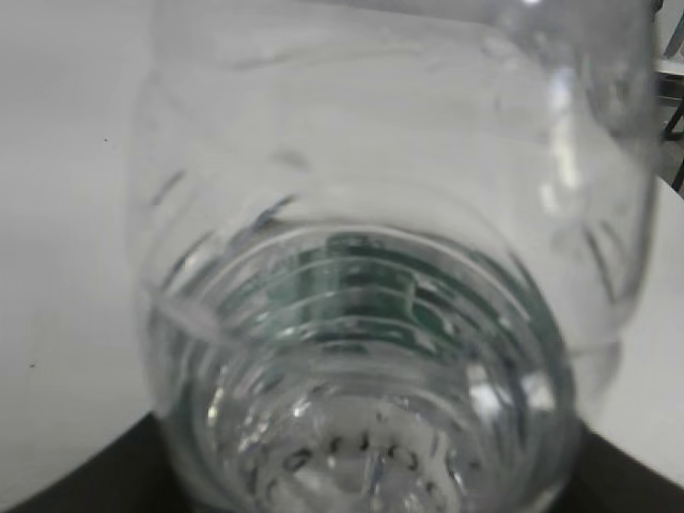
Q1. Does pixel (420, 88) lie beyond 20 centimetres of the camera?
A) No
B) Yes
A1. B)

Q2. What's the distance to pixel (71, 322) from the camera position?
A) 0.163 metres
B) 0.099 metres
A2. A)

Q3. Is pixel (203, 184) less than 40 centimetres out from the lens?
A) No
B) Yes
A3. B)

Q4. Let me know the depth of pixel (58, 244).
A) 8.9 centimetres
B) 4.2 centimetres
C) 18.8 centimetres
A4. C)

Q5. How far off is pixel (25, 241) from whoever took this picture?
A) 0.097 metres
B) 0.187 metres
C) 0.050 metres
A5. B)

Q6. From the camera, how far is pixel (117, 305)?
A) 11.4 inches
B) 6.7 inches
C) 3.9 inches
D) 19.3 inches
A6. B)

